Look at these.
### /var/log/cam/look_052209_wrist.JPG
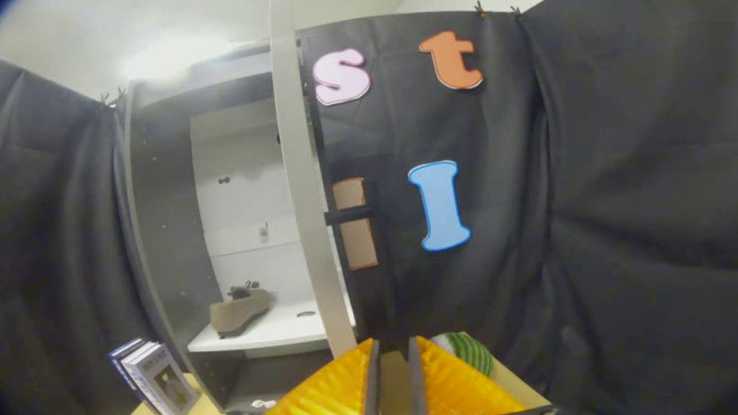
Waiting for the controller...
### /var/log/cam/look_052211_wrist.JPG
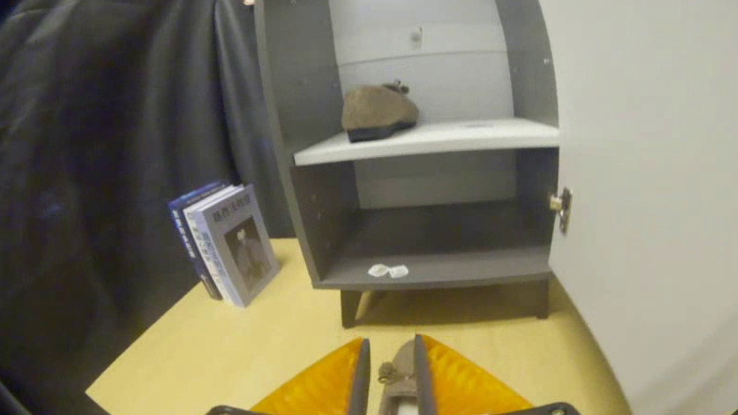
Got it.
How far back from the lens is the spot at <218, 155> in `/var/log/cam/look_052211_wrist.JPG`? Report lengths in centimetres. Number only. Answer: 88.9
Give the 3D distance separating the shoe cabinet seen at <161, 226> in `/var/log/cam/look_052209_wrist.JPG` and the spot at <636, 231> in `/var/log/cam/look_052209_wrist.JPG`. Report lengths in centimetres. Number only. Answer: 115.5
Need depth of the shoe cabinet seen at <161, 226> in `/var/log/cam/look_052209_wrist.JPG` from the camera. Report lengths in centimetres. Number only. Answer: 52.0
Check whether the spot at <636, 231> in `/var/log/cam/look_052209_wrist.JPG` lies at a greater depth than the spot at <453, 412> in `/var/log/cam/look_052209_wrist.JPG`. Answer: yes
